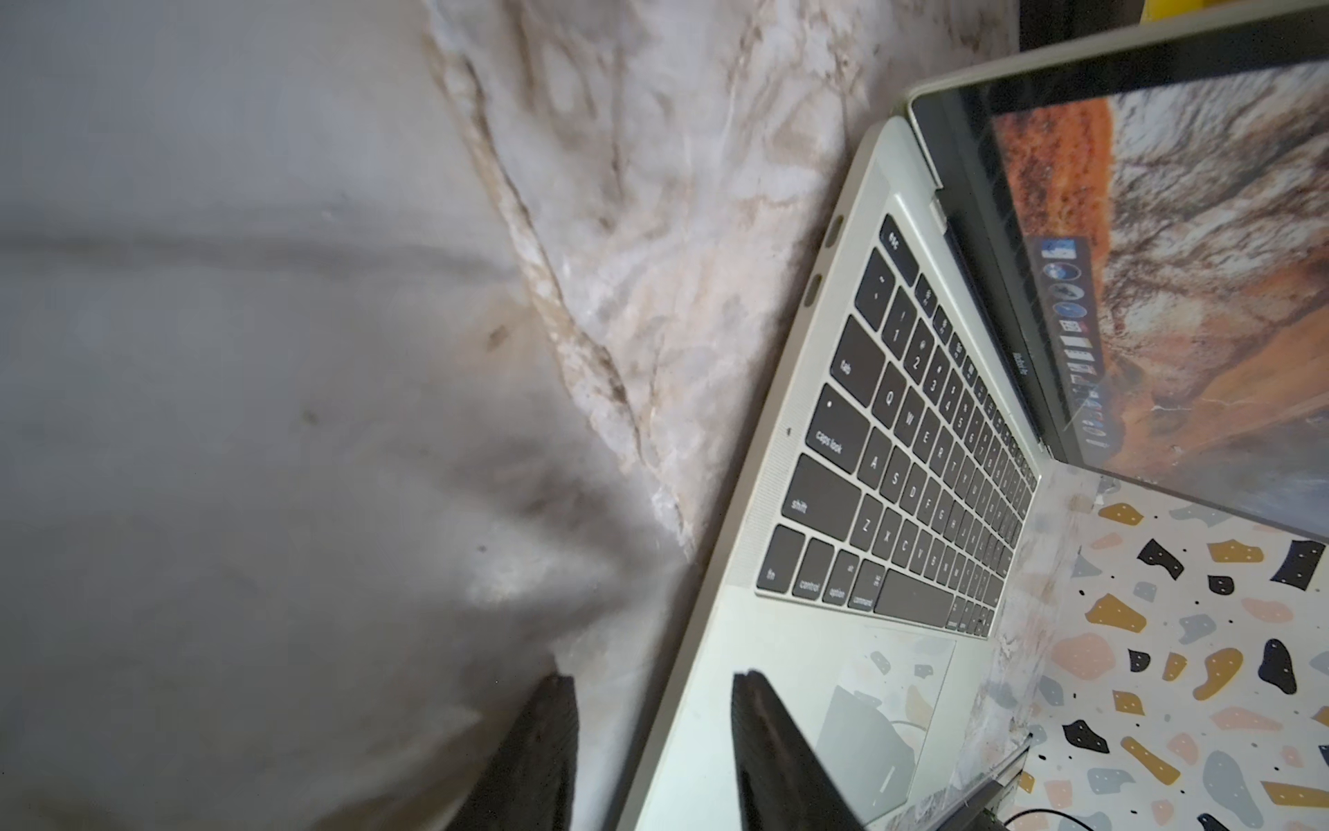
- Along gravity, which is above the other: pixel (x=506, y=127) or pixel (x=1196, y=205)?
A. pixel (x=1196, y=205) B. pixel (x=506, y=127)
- A.
